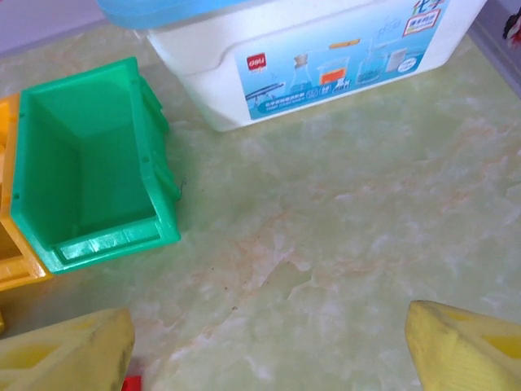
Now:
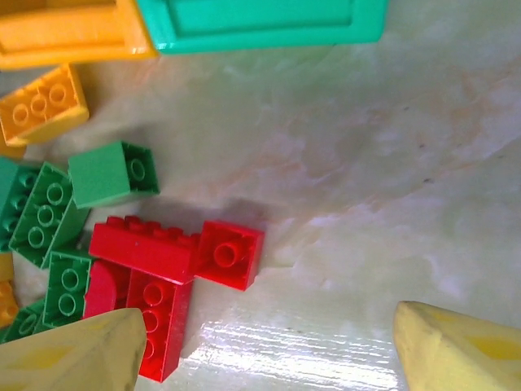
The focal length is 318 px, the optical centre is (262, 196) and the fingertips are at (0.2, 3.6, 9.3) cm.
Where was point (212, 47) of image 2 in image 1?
[87, 265]
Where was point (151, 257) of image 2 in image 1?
out of view
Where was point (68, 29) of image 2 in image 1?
out of view
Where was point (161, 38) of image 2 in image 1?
[54, 267]
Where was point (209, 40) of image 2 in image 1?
[84, 261]
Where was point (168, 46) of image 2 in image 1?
[59, 270]
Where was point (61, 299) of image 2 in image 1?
out of view
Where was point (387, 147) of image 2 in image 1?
[207, 293]
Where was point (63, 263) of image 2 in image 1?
out of view
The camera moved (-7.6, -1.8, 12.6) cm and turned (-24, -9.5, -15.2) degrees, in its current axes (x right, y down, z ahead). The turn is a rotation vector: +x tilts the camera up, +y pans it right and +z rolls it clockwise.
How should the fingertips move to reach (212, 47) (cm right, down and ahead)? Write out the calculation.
Match in image 1: (87, 265)
Lens distortion: small
Without the rotation = (87, 265) rotated by (24, 9.5, 15.2) degrees = (153, 91)
Shift in x = 153 - 212 = -59 px
Pixels from centre = 153 - 262 = -109 px
Depth = (focal length * move right - pixels from centre * move ahead) / shift = (318 * (-7.6) - (-109) * 12.6) / (-59) = (-2416.8 - (-1373.4)) / (-59) = -1043.4 / (-59) = 17.7 cm
Right of the camera = (x - centre x) * depth / focal length = (212 - 262) * 17.7 / 318 = -2.8 cm
Down from the camera = (y - centre y) * depth / focal length = (47 - 196) * 17.7 / 318 = -8.3 cm
Offset = (right, down, depth) - fingertips = (-2.8, -8.3, 17.7) - (0.2, 3.6, 9.3) = (-3.0, -11.9, 8.4) cm
If I closed now, would that point be between the fingertips? no
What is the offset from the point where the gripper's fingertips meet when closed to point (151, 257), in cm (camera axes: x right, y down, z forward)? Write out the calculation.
Match in image 1: out of view, so can't triangulate
Depth ~ 17.4 cm
Right of the camera = (x - centre x) * depth / focal length = (151 - 262) * 17.4 / 318 = -6.1 cm
Down from the camera = (y - centre y) * depth / focal length = (257 - 196) * 17.4 / 318 = 3.3 cm
Offset = (right, down, depth) - fingertips = (-6.1, 3.3, 17.4) - (0.2, 3.6, 9.3) = (-6.3, -0.3, 8.1) cm
If I closed now, would that point be between the fingertips? no
